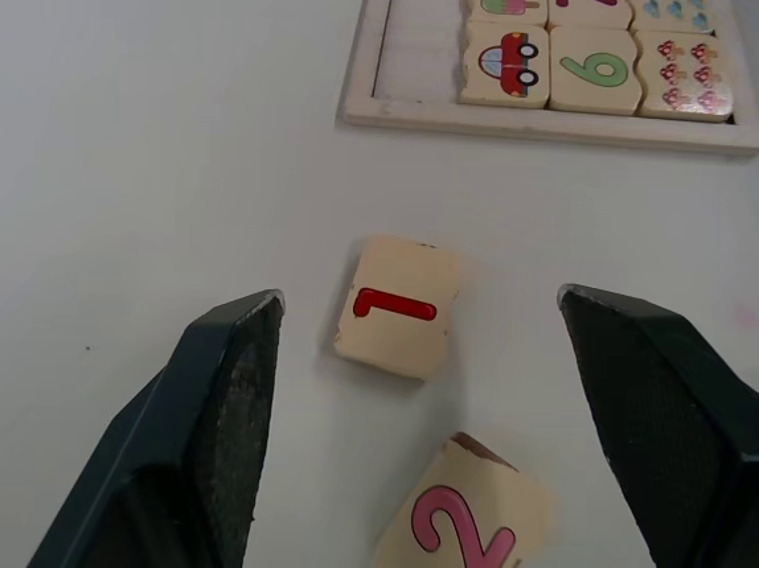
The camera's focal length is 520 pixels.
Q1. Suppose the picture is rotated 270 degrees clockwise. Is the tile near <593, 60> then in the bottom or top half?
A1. Top.

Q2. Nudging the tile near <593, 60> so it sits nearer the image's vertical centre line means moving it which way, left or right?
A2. Left.

